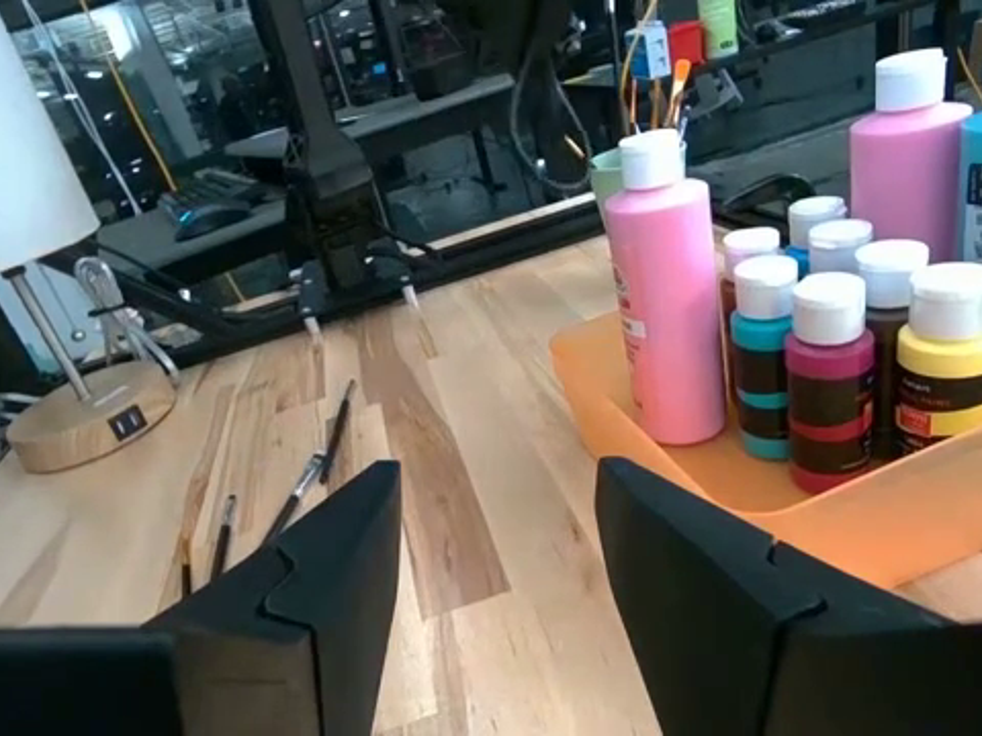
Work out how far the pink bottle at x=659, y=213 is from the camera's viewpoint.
30.5 centimetres
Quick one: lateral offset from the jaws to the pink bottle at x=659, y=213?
Right by 8.7 centimetres
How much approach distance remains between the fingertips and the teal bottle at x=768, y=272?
19.9 centimetres
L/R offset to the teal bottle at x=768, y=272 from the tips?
Right by 13.4 centimetres
